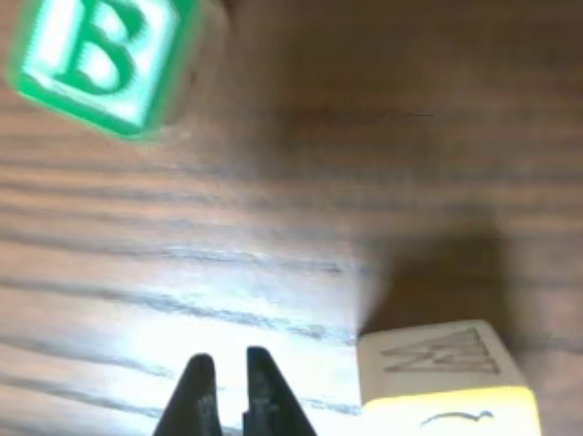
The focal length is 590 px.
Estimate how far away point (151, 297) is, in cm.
14.7
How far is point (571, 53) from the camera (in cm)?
12.0
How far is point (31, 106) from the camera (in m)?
0.14
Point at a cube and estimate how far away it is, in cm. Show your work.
Position in the image: (447, 398)
Endpoints: (365, 426), (538, 416)
Span in the image = √((538 - 365)² + (426 - 416)²) = 173 px
Real span ≈ 3.0 cm
Depth = focal length · real span / span in the image = 590 · 3.0 / 173 = 10.2 cm
